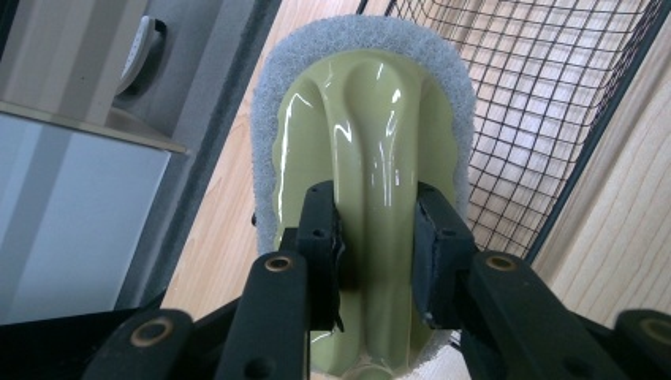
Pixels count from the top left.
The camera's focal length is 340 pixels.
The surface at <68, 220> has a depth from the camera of 1.15 metres.
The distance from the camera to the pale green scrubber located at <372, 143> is 0.09 metres.
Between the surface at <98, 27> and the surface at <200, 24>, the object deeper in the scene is the surface at <200, 24>.
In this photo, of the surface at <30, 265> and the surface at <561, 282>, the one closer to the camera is the surface at <561, 282>.
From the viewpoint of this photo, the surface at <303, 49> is 0.11 metres away.
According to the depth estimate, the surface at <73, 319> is 1.11 metres from the camera.
